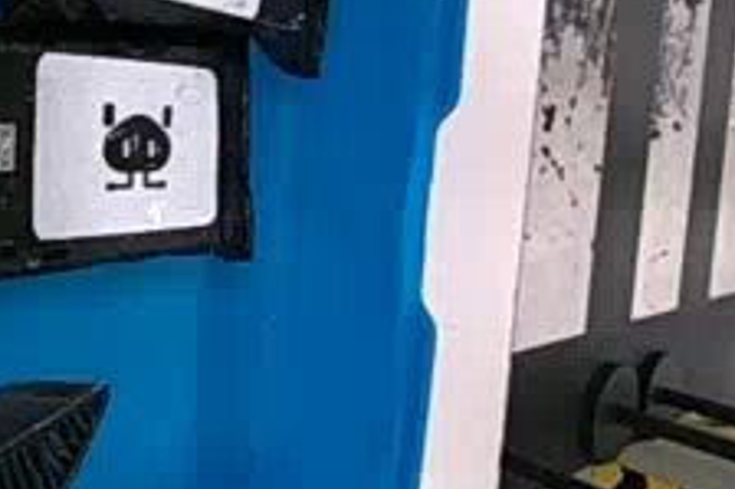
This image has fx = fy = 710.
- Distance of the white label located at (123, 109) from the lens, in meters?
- 0.235 meters
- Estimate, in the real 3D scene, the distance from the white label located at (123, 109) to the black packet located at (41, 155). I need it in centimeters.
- 3.1 centimeters
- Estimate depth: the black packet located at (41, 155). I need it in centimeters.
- 21.8 centimeters
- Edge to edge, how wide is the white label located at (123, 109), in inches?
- 2.5 inches
